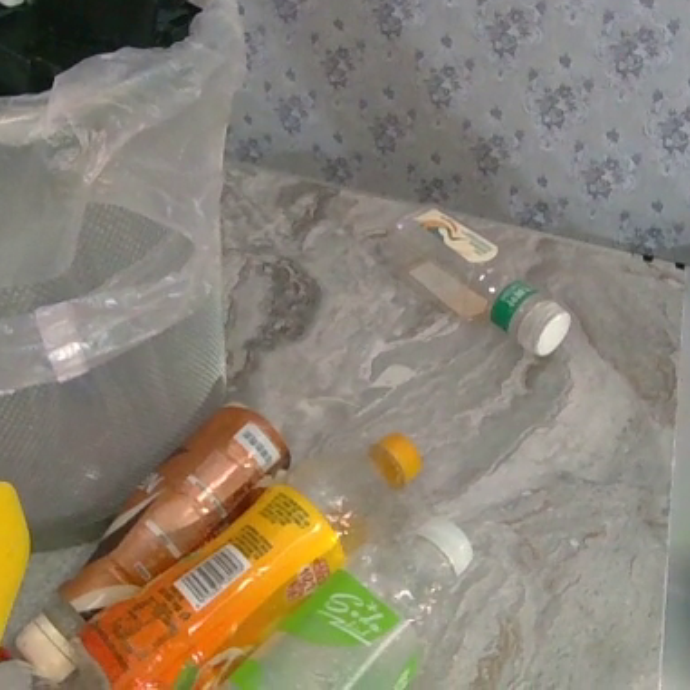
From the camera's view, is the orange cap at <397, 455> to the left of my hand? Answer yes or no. no
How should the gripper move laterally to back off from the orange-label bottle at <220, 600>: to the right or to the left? right
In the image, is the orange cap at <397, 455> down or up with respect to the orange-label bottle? up
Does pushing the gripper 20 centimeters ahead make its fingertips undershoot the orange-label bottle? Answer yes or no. no
